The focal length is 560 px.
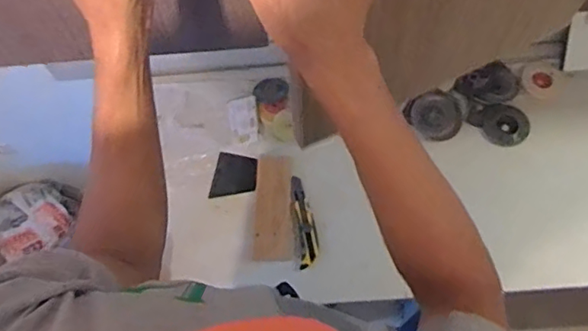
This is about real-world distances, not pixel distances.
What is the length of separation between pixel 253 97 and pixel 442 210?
90.6 cm

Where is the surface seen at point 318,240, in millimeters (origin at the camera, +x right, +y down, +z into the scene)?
(52, 159, 1185)

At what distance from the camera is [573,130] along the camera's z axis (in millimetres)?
1256

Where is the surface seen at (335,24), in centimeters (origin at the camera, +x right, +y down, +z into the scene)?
(2.6, -8.7, 34.6)

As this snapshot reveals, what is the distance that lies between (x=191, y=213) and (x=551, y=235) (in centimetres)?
78.8

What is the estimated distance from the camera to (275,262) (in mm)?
1172

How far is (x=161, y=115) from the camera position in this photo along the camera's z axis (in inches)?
49.92

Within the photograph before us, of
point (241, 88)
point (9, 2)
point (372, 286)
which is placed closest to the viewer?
point (9, 2)

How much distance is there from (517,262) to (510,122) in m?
0.312

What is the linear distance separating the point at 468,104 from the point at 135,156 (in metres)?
0.965

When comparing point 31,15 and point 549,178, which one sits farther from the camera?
point 549,178

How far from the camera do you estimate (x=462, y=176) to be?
1.263 meters

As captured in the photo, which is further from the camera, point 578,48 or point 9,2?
point 578,48

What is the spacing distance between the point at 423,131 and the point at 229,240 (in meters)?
0.483

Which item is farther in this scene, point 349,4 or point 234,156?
point 234,156

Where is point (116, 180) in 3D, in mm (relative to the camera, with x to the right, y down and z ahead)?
(-145, 12, 458)

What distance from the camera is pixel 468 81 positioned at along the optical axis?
128.6 cm

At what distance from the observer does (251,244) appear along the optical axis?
3.894 ft

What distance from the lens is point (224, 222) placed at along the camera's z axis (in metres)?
1.207

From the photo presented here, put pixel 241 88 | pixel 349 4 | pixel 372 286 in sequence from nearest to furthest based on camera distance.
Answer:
pixel 349 4, pixel 372 286, pixel 241 88

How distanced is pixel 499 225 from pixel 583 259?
0.611ft

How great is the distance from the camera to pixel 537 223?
123.5 centimetres

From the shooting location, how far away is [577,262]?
121.2cm
